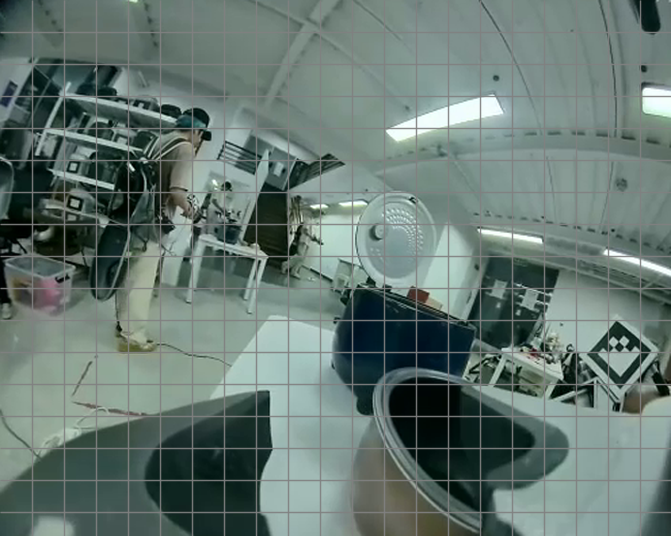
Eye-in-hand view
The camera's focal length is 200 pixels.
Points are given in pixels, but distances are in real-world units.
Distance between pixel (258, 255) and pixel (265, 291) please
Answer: About 1.19 metres
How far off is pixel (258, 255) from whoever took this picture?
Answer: About 2.39 metres
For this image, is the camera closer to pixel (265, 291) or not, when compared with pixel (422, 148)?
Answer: No
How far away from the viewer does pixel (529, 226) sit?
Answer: About 2.55 metres
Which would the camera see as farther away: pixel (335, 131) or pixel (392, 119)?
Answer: Pixel (335, 131)
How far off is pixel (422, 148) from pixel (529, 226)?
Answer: About 2.24 metres
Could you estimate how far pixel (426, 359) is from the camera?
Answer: About 0.28 metres
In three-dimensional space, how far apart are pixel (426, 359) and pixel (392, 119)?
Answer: About 2.88 metres
